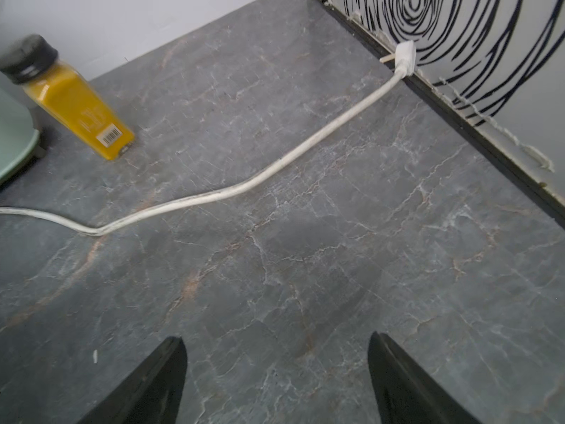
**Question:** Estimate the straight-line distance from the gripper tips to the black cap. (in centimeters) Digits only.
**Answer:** 27.8

